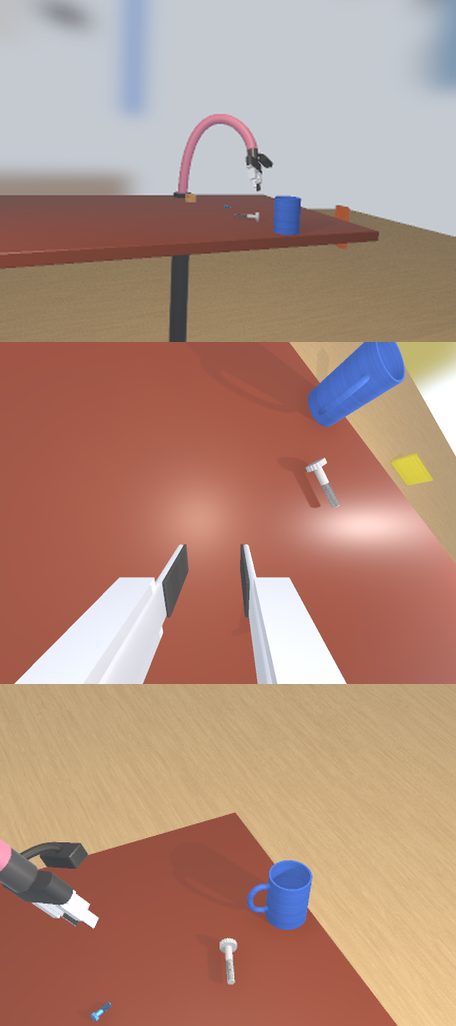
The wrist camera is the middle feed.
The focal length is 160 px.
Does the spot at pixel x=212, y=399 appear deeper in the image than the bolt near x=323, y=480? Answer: Nope
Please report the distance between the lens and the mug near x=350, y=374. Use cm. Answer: I'd estimate 21.8 cm.
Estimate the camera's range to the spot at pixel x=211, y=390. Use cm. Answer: 20.5 cm, roughly.
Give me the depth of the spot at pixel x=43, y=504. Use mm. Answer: Depth: 131 mm.
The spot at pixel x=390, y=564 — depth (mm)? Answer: 328 mm from the camera.
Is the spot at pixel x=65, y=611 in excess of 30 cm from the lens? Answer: Nope
